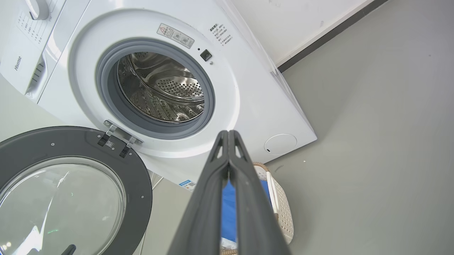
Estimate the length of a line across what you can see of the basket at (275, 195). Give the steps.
Real size ≈ 22.0 cm
Edges: (262, 163), (293, 236)
Apparent size = sqrt((293 - 262)^2 + (236 - 163)^2) = 79 px
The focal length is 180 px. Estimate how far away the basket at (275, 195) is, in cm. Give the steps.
Depth = focal length * real size / apparent size = 180 * 22.0 / 79 = 50.1 cm
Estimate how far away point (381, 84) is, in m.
0.610
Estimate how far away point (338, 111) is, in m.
0.663
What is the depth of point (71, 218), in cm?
47.4
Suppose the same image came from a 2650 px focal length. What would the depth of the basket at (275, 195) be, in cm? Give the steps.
Depth = focal length * real size / apparent size = 2650 * 22.0 / 79 = 738.0 cm
